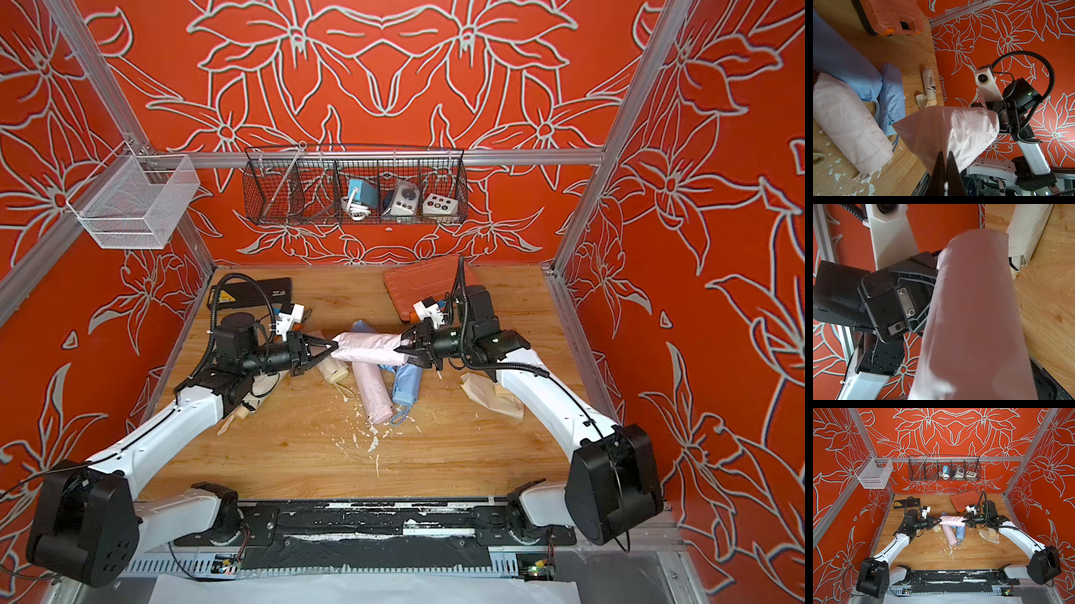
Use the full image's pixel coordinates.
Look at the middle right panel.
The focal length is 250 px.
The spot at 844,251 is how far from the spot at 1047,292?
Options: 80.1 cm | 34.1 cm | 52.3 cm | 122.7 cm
52.3 cm
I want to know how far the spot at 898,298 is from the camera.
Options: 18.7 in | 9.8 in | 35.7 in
9.8 in
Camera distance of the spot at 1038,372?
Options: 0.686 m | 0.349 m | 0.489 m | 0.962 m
0.489 m
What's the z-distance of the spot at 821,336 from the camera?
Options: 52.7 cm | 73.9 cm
73.9 cm
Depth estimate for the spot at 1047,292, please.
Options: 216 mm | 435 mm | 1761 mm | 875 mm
435 mm
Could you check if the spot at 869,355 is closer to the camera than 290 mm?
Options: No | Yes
No
